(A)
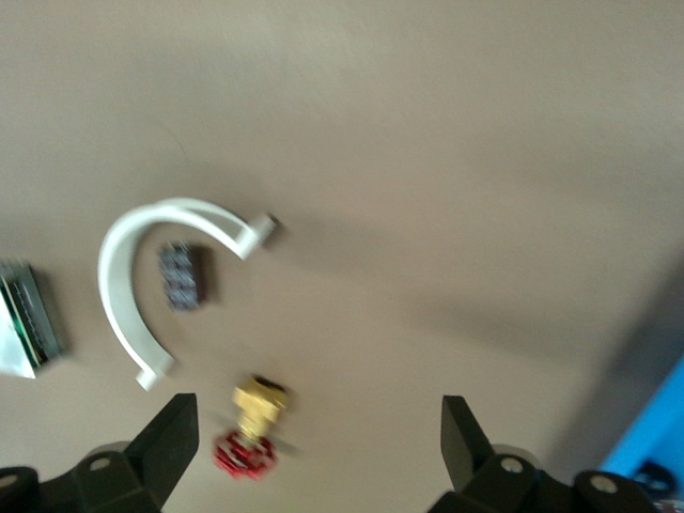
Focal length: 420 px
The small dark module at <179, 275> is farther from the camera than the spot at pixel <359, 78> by 6cm.
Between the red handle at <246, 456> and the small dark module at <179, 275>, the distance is 16cm.
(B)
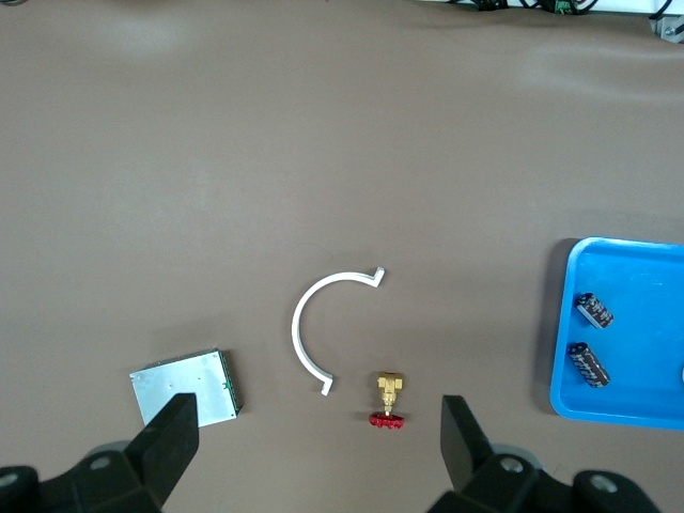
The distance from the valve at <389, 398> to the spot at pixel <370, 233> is 24cm.
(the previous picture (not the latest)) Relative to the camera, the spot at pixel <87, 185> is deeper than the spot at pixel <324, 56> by 9cm.
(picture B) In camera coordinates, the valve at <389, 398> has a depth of 59cm.
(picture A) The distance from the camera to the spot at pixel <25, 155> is 34cm.
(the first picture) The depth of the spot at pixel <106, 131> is 31cm.
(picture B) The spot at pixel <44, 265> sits 60cm from the camera.
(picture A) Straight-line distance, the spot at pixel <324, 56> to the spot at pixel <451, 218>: 12cm.
